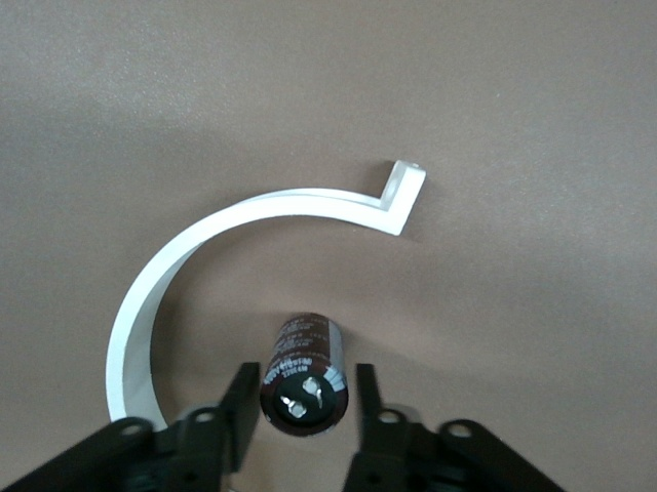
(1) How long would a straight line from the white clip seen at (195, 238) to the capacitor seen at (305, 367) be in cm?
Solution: About 5.9 centimeters.
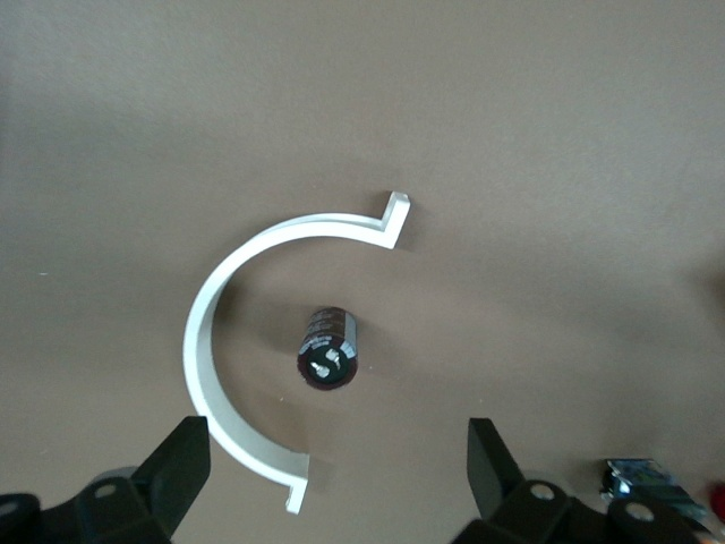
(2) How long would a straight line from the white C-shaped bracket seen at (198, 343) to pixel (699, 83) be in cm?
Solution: About 30.0 centimeters.
